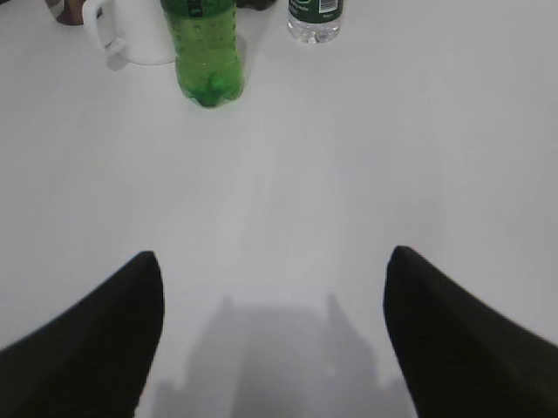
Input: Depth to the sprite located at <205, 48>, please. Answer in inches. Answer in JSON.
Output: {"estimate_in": 12.6}
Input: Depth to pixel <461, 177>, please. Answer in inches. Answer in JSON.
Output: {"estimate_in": 12.6}
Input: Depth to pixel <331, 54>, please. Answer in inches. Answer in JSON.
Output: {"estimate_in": 16.5}
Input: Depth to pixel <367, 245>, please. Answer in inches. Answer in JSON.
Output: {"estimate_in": 11.1}
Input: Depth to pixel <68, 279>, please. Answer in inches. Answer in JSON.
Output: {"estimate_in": 10.4}
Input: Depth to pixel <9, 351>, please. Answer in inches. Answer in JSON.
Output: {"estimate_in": 2.8}
